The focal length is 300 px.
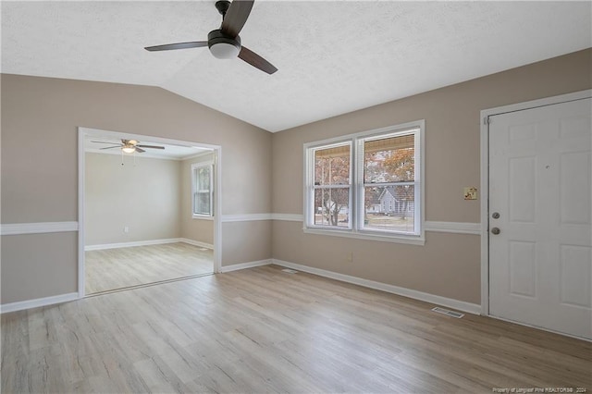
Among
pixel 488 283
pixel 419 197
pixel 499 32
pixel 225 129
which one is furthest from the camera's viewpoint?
pixel 225 129

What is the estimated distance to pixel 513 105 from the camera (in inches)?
119

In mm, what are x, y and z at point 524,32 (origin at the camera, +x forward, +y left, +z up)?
(2508, -1899, 1368)

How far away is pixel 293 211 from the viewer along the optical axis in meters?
5.45

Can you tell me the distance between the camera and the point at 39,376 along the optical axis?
213cm

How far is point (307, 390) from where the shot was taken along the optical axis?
77.7 inches

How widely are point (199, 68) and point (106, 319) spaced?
10.0 ft

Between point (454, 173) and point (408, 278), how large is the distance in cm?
142

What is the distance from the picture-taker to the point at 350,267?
4.51 meters

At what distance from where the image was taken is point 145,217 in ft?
26.3

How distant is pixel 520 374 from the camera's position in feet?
7.07

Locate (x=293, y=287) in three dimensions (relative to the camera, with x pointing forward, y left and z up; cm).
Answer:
(428, 3, -128)

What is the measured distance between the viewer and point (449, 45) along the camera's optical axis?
2801 mm

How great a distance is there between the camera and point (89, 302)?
3.65m

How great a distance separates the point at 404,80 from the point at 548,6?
1391 mm

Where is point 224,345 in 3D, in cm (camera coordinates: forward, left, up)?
(258, 61, -127)

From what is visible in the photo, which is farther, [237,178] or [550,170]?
[237,178]

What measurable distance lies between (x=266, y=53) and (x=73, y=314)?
354 centimetres

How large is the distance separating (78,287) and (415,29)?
473cm

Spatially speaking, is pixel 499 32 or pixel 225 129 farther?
pixel 225 129

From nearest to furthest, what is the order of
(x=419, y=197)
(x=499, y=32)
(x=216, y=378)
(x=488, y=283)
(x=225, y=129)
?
(x=216, y=378), (x=499, y=32), (x=488, y=283), (x=419, y=197), (x=225, y=129)

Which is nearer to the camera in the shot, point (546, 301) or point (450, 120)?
point (546, 301)

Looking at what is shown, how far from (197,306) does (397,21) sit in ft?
11.7
